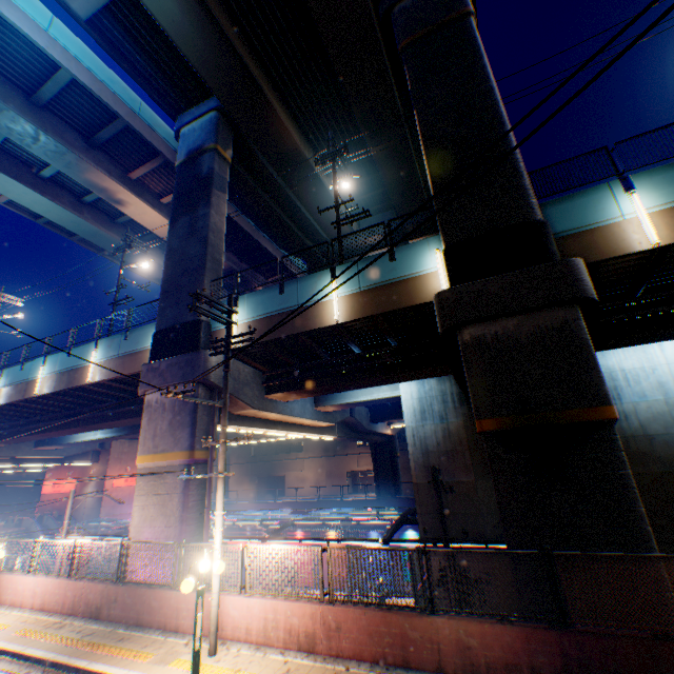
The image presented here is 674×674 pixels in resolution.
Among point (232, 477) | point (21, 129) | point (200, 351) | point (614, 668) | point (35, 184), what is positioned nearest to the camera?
point (614, 668)

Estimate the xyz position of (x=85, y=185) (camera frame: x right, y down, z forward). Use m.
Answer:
(-17.13, -10.31, 22.98)

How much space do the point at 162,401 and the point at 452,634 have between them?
13185 millimetres

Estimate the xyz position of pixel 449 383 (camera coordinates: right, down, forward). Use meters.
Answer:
(6.41, 2.68, 19.27)

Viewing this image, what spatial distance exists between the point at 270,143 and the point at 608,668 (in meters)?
26.4

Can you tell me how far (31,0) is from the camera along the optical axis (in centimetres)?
1672

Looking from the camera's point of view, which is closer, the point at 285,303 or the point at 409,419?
the point at 285,303

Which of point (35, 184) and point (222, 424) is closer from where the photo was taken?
point (222, 424)

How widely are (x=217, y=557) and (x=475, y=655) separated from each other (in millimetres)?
6385

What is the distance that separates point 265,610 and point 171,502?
6.35 meters

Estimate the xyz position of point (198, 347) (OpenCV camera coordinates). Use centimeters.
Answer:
(-621, 45, 1511)

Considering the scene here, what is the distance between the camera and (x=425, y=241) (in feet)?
41.3

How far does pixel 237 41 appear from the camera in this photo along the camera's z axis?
1742cm

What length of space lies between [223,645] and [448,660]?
5666 millimetres

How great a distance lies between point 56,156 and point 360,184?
20.7 meters

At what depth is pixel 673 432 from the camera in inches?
581

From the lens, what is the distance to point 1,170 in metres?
21.7

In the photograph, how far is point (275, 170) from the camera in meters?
24.2

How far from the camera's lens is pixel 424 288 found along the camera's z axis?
39.7ft

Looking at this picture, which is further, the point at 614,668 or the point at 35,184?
the point at 35,184

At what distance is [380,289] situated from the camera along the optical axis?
12.8m

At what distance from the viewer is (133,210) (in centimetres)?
2533

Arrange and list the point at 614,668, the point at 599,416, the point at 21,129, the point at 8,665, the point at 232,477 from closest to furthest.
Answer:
1. the point at 614,668
2. the point at 599,416
3. the point at 8,665
4. the point at 21,129
5. the point at 232,477
